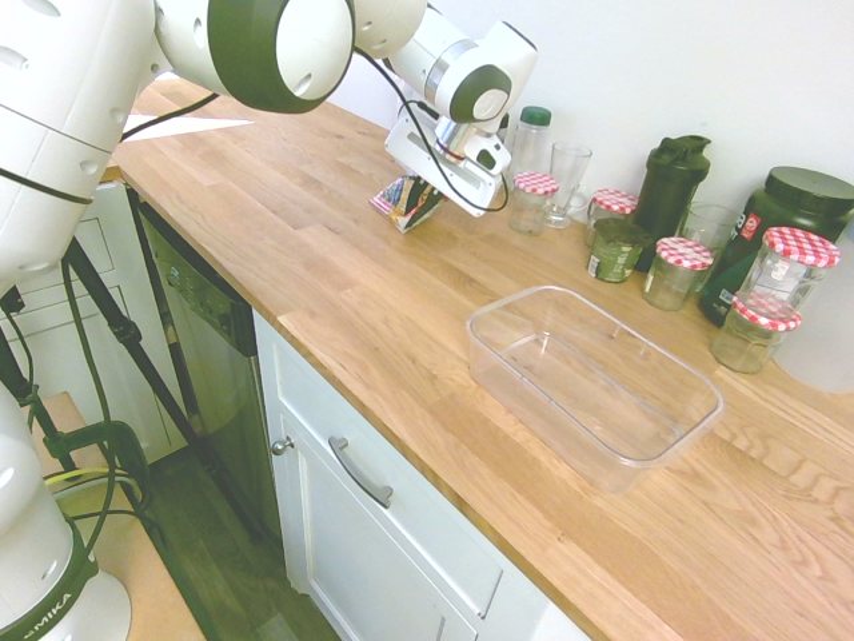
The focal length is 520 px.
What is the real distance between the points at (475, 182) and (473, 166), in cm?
3.0
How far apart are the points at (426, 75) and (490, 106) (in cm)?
9.2
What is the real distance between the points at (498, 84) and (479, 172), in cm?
15.5
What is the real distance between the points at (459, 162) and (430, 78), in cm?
16.6
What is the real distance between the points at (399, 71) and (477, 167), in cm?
17.9
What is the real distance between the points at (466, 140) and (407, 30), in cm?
31.2
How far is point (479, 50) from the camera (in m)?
0.65
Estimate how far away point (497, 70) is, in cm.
65.0
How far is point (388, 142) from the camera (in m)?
0.84
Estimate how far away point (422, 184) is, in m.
0.85
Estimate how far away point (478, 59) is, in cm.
63.7
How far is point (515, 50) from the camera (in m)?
0.68
